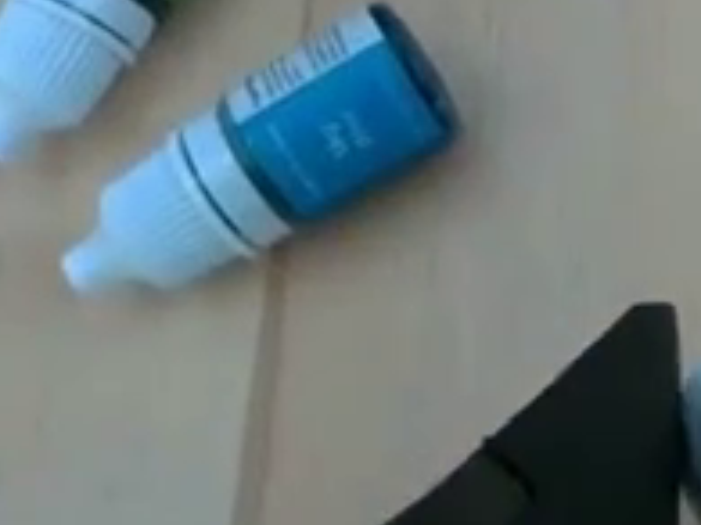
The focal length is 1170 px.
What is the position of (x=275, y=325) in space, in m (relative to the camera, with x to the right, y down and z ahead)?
(-0.008, 0.007, 0.150)

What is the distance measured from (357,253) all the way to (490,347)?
2.1 centimetres

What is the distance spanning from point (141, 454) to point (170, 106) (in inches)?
1.79

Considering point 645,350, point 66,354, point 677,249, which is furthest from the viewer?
point 66,354

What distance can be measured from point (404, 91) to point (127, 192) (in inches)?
1.36

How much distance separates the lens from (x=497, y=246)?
14.2cm

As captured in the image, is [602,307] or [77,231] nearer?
[602,307]

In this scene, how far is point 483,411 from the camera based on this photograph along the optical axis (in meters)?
0.136

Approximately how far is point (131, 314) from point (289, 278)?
21 millimetres

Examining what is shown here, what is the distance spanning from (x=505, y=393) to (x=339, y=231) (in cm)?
3.0

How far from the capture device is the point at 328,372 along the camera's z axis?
145 mm

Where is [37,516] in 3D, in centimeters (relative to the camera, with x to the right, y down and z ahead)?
(-3.5, 2.9, 15.4)

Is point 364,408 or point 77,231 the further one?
point 77,231

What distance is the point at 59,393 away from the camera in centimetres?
15.8

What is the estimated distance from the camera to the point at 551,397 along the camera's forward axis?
8.5 centimetres

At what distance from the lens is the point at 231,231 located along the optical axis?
142 millimetres

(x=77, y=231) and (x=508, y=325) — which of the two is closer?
(x=508, y=325)

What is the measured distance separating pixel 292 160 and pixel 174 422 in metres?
0.036

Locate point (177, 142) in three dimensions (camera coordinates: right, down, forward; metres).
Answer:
(-0.019, -0.014, 0.144)

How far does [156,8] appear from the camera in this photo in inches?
6.35

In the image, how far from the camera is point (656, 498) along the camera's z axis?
0.079 meters

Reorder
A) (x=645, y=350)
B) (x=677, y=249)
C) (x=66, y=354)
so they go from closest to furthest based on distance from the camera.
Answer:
(x=645, y=350), (x=677, y=249), (x=66, y=354)

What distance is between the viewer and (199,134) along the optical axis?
0.142 metres
